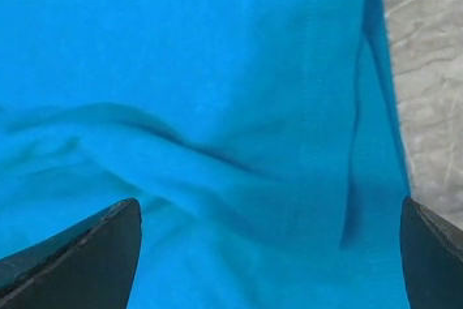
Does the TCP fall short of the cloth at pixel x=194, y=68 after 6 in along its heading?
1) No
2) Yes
1
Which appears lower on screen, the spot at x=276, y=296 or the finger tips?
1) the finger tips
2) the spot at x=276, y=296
2
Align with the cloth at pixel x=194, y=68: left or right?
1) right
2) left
2
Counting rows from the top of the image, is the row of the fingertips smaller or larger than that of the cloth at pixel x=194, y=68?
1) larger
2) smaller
1
